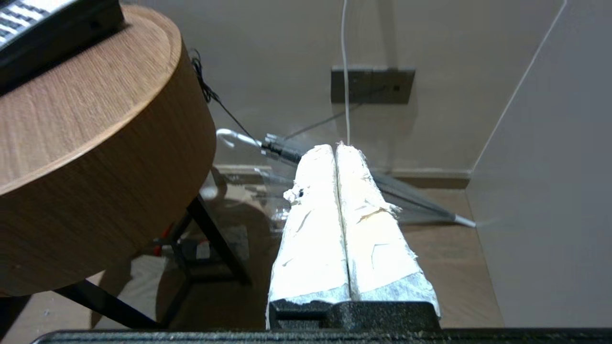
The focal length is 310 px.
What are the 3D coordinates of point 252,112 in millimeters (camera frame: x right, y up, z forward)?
(-133, 155, 768)

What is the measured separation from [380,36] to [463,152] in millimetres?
427

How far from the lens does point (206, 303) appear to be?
30.65 inches

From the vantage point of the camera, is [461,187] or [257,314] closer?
[257,314]

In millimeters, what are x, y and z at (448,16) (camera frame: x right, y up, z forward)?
(257, 286, 548)

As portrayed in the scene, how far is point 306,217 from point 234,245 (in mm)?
826

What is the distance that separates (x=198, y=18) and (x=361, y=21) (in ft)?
1.02

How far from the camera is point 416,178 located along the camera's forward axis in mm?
924

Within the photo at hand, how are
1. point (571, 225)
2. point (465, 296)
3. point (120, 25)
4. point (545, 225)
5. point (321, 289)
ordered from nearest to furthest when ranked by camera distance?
1. point (321, 289)
2. point (120, 25)
3. point (571, 225)
4. point (545, 225)
5. point (465, 296)

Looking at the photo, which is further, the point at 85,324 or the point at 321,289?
the point at 85,324

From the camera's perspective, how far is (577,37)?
0.48 meters

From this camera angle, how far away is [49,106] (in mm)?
329

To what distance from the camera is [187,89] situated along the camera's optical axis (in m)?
0.38

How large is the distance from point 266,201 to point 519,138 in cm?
67.5

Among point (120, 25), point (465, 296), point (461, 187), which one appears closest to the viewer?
point (120, 25)

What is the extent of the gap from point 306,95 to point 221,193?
17.68 inches

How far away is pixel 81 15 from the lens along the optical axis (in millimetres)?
384

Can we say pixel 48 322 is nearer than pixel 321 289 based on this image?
No

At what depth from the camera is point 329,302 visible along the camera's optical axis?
0.219 ft

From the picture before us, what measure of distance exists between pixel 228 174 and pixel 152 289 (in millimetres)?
387

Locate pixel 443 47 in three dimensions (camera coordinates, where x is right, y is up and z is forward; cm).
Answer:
(27.1, 25.1, 59.6)

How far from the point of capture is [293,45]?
0.62 meters

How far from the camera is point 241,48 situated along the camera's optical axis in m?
0.63
